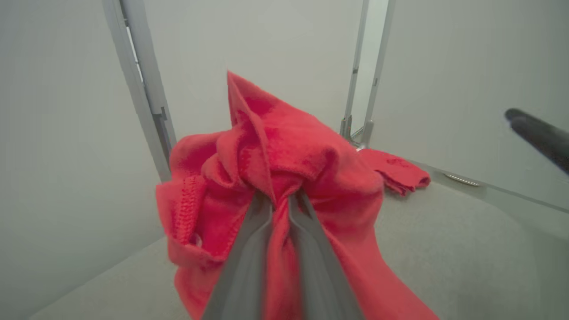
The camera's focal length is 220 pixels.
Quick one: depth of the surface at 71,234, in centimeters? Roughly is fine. 46 centimeters
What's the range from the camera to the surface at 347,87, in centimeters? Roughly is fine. 112 centimeters
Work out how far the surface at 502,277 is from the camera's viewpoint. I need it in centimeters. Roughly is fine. 31 centimeters
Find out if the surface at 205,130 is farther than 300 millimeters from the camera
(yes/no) yes
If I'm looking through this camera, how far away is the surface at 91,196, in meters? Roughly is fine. 0.47 meters
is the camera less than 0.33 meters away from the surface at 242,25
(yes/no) no
